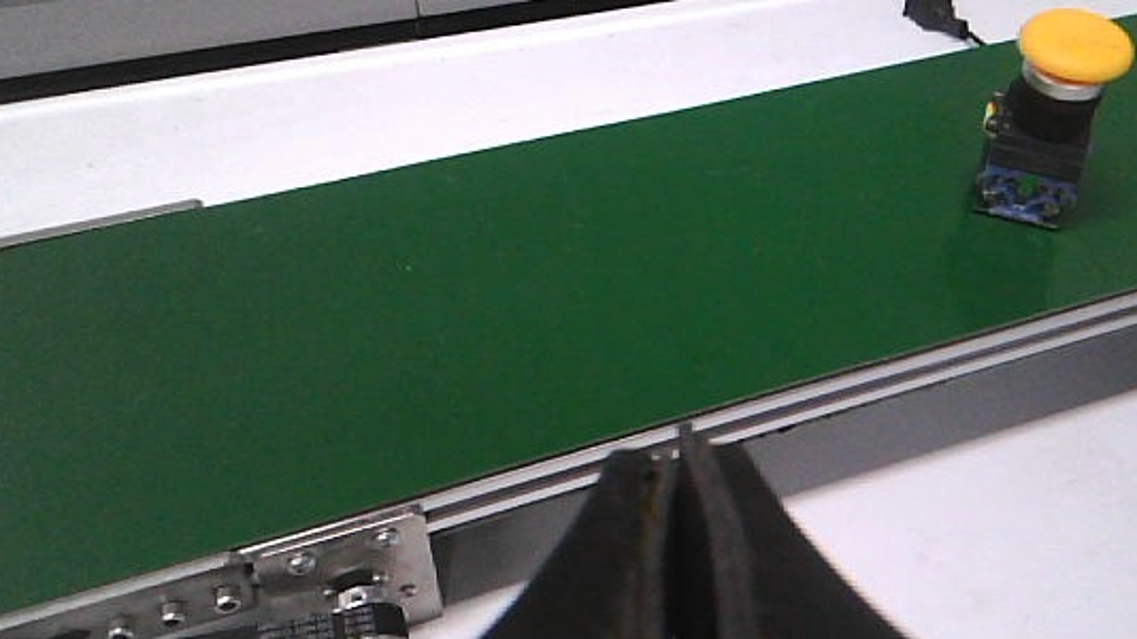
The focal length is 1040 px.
**Width across the yellow button located at (1074, 45), please.**
3.6cm.

